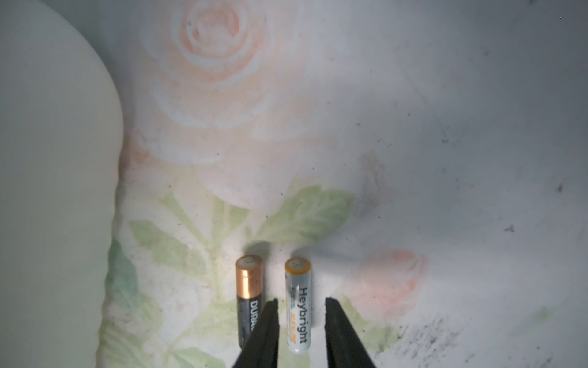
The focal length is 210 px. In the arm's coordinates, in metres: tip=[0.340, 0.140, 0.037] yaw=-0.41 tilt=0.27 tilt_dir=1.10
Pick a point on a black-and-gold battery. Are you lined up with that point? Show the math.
Black-and-gold battery: at (248, 287)
Spot straight below the gripper: (296, 289)
Gap right in the image ~ -0.025 m
Gap up in the image ~ 0.001 m
Image right, in the arm's axes = (cos(yaw), sin(yaw)) = (cos(-0.41), sin(-0.41)) = (0.917, -0.399)
Image up, in the arm's axes = (-sin(yaw), cos(yaw)) = (0.399, 0.917)
Move = gap right * image right + gap up * image up = -0.025 * (0.917, -0.399) + 0.001 * (0.399, 0.917) = (-0.023, 0.011) m
Goal = tip + move = (0.340, 0.140) + (-0.023, 0.011) = (0.317, 0.151) m
Length of the move = sqrt((-0.023)**2 + 0.011**2) = 0.025 m
Lined up (within 0.02 m)? 0.025 >= 0.02, so no
